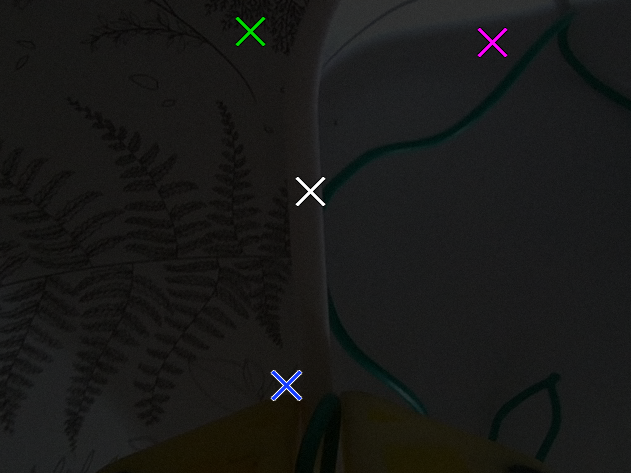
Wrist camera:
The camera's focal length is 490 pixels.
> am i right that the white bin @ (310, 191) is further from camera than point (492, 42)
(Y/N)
N.
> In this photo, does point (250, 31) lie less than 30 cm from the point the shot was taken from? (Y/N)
Y.
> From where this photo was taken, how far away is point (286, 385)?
15.2 cm.
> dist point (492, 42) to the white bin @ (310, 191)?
11.1 cm.
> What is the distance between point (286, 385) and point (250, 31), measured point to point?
11.2 cm.
